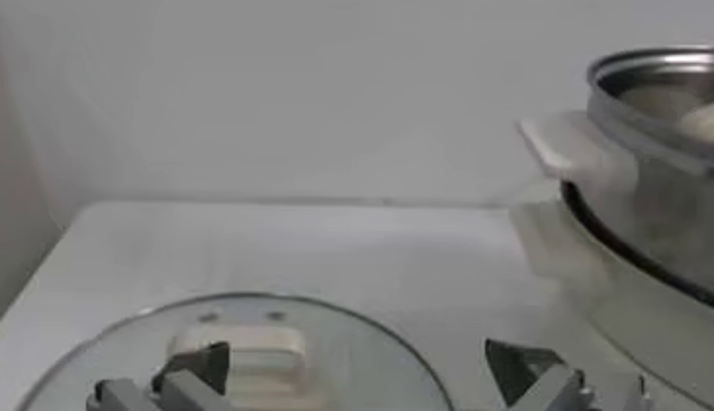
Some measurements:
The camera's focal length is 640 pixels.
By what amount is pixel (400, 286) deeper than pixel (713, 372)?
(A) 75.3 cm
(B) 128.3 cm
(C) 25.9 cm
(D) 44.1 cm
C
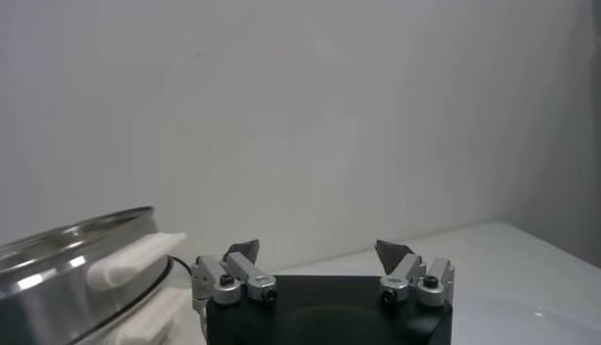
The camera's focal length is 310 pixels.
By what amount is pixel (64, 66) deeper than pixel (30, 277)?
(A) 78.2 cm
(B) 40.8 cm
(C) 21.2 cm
B
